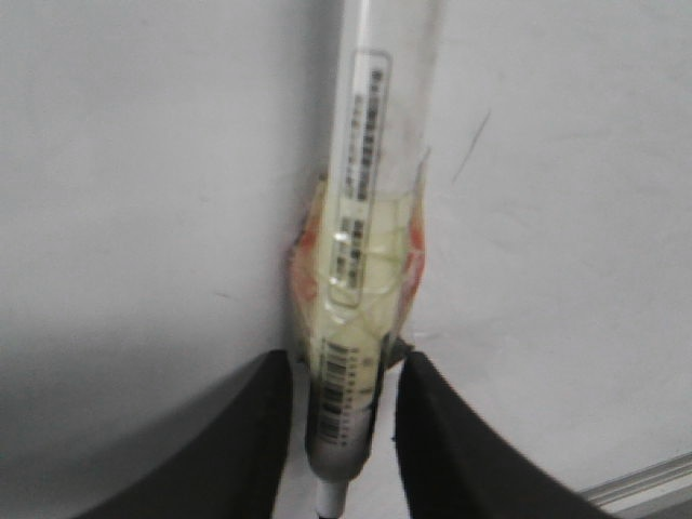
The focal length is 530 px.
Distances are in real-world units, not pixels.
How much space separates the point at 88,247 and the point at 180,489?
0.058 metres

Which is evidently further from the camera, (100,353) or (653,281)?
(653,281)

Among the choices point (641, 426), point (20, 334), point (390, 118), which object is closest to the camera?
point (390, 118)

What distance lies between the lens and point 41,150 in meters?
0.096

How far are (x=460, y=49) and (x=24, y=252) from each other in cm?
9.4

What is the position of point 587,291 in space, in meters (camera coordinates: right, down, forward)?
(0.066, 0.015, 0.146)

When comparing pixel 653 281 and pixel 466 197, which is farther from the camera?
pixel 653 281

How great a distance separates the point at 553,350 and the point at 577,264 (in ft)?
0.090

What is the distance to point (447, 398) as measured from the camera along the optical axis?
93 millimetres

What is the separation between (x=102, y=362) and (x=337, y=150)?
0.234 feet

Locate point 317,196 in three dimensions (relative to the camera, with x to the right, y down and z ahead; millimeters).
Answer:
(-6, -8, 107)

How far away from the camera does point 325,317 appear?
0.316ft

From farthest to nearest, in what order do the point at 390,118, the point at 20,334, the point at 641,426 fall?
the point at 641,426
the point at 20,334
the point at 390,118

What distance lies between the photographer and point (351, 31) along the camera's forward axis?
7.9 cm

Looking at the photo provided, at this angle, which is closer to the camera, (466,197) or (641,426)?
(466,197)

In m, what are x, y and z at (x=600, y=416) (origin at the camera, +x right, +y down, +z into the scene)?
(0.080, 0.057, 0.170)

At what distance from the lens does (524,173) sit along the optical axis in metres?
0.125

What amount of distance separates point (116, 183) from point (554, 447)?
15.0 cm

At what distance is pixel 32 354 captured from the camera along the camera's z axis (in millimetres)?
111

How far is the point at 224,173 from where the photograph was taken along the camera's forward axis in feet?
0.346

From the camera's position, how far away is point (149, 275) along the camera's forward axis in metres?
0.110

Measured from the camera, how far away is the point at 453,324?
13.9 centimetres

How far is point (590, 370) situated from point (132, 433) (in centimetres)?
12.7
